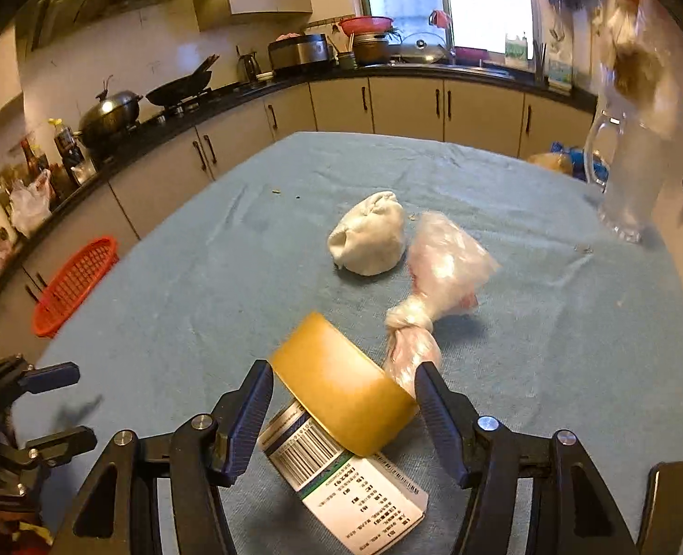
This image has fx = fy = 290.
how far away is the yellow tape roll from the camera in this shot
(in inches) Roughly is fine. Digits only. Answer: 4
Give a pixel on a crumpled white wad, and its distance along the optical axis in inches. Answer: (371, 240), 8 inches
Taking pixel (283, 326) as the closer one, how much farther is pixel (457, 183)? (in inches) Roughly is fine. Digits only. Answer: 5
Give me the direct distance from pixel (231, 57) to pixel (432, 522). (in inches) Roughly is fine. Digits only. Answer: 82
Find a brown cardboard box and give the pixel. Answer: not visible
